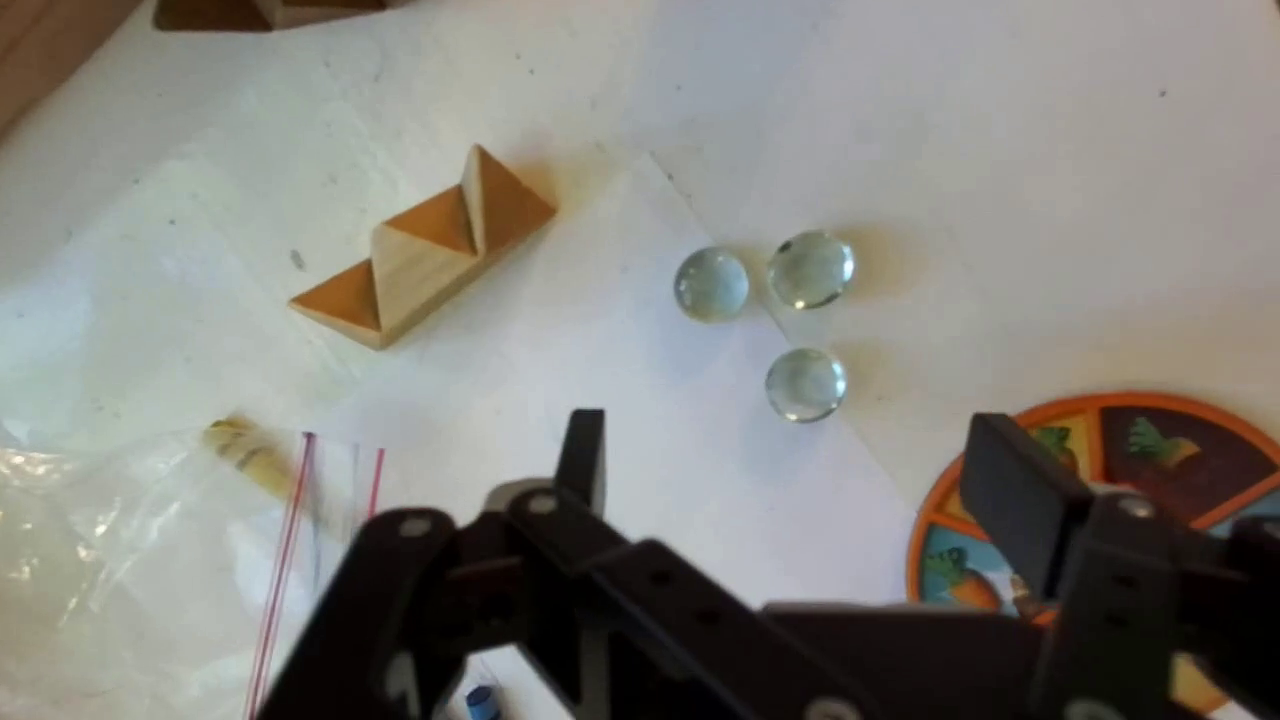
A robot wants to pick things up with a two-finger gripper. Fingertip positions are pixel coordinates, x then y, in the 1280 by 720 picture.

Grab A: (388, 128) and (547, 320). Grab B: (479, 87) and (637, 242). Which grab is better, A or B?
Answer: A

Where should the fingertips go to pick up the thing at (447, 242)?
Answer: [[378, 184], [487, 325]]

